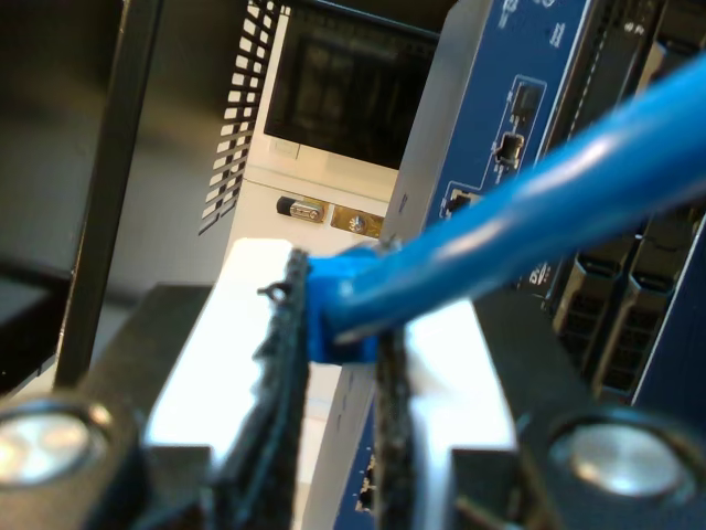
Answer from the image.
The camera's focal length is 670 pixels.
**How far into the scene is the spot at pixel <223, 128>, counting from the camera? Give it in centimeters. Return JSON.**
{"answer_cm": 57.0}

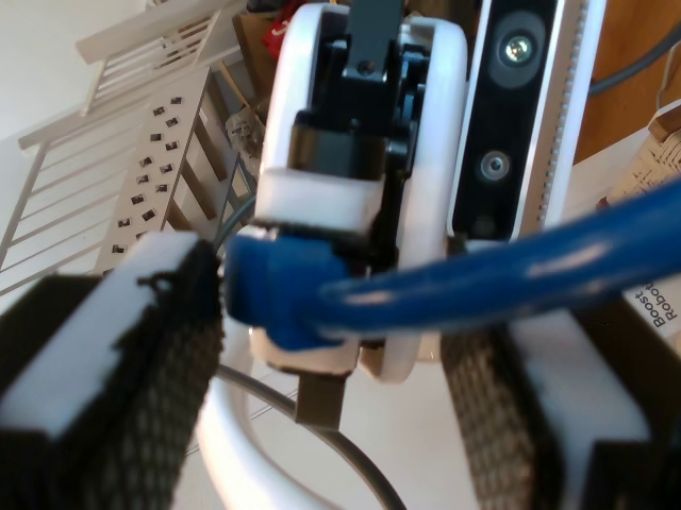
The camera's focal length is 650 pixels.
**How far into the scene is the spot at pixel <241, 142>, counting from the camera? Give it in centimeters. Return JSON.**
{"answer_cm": 392.0}

